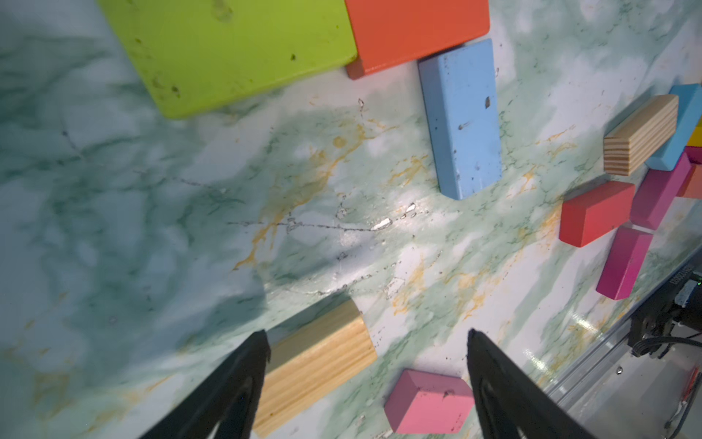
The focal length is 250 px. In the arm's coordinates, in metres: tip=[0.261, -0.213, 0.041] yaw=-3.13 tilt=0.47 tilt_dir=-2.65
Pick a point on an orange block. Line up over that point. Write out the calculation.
Orange block: pixel (414, 30)
Spot straight below the gripper: (343, 311)
Offset right in the picture ≈ 0.025 m
Offset up in the picture ≈ 0.107 m
Picture right, in the arm's axes = (cos(yaw), sin(yaw)) = (cos(-3.13), sin(-3.13)) = (-1.000, -0.012)
Picture up, in the arm's axes = (-sin(yaw), cos(yaw)) = (0.012, -1.000)
Move = offset right × picture right + offset up × picture up = 0.025 × (-1.000, -0.012) + 0.107 × (0.012, -1.000) = (-0.024, -0.107) m
New position = tip + move = (0.261, -0.213) + (-0.024, -0.107) = (0.237, -0.320) m
Length of the move = √((-0.024)² + (-0.107)²) = 0.110 m
Lined up to begin with (within 0.02 m)? 0.110 ≥ 0.02, so no
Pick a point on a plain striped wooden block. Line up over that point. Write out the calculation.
Plain striped wooden block: pixel (315, 365)
Spot straight below the gripper: (343, 311)
Offset right in the picture ≈ -0.015 m
Offset up in the picture ≈ -0.020 m
Picture right, in the arm's axes = (cos(yaw), sin(yaw)) = (cos(-3.13), sin(-3.13)) = (-1.000, -0.012)
Picture up, in the arm's axes = (-sin(yaw), cos(yaw)) = (0.012, -1.000)
Move = offset right × picture right + offset up × picture up = -0.015 × (-1.000, -0.012) + (-0.020) × (0.012, -1.000) = (0.015, 0.020) m
New position = tip + move = (0.261, -0.213) + (0.015, 0.020) = (0.276, -0.193) m
Length of the move = √(0.015² + 0.020²) = 0.025 m
Lined up to begin with (within 0.02 m)? 0.025 ≥ 0.02, so no
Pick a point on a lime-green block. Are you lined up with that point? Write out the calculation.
Lime-green block: pixel (227, 49)
Spot straight below the gripper: (343, 311)
Offset right in the picture ≈ -0.035 m
Offset up in the picture ≈ 0.094 m
Picture right, in the arm's axes = (cos(yaw), sin(yaw)) = (cos(-3.13), sin(-3.13)) = (-1.000, -0.012)
Picture up, in the arm's axes = (-sin(yaw), cos(yaw)) = (0.012, -1.000)
Move = offset right × picture right + offset up × picture up = -0.035 × (-1.000, -0.012) + 0.094 × (0.012, -1.000) = (0.036, -0.094) m
New position = tip + move = (0.261, -0.213) + (0.036, -0.094) = (0.297, -0.307) m
Length of the move = √(0.036² + (-0.094)²) = 0.101 m
Lined up (within 0.02 m)? 0.101 ≥ 0.02, so no
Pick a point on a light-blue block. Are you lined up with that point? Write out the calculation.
Light-blue block: pixel (463, 122)
Spot straight below the gripper: (343, 311)
Offset right in the picture ≈ 0.054 m
Offset up in the picture ≈ 0.078 m
Picture right, in the arm's axes = (cos(yaw), sin(yaw)) = (cos(-3.13), sin(-3.13)) = (-1.000, -0.012)
Picture up, in the arm's axes = (-sin(yaw), cos(yaw)) = (0.012, -1.000)
Move = offset right × picture right + offset up × picture up = 0.054 × (-1.000, -0.012) + 0.078 × (0.012, -1.000) = (-0.053, -0.079) m
New position = tip + move = (0.261, -0.213) + (-0.053, -0.079) = (0.208, -0.292) m
Length of the move = √((-0.053)² + (-0.079)²) = 0.095 m
Lined up (within 0.02 m)? 0.095 ≥ 0.02, so no
